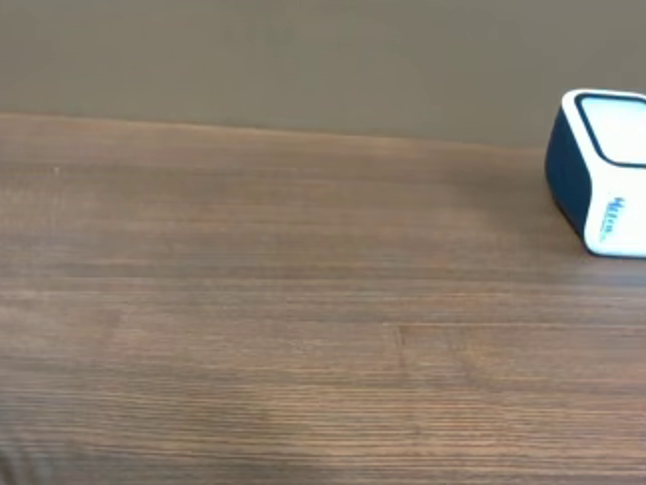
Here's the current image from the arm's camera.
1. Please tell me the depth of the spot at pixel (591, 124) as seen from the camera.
approx. 19 inches
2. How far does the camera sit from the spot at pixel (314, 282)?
approx. 16 inches
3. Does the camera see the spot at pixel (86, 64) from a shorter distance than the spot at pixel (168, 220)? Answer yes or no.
no
